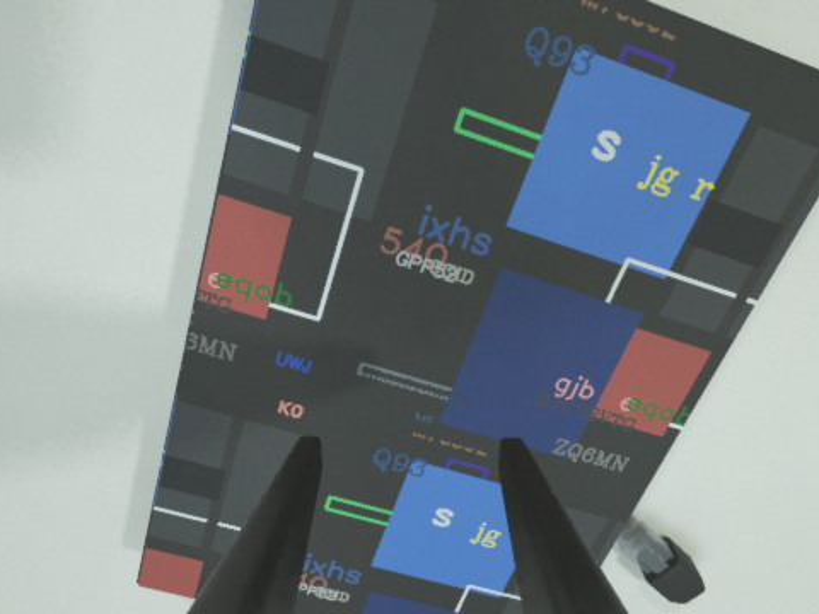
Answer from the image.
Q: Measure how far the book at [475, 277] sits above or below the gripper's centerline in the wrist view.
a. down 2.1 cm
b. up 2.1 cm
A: b. up 2.1 cm
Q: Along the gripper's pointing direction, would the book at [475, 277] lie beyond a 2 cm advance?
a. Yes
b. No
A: a. Yes
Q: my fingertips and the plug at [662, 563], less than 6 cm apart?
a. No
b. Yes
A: a. No
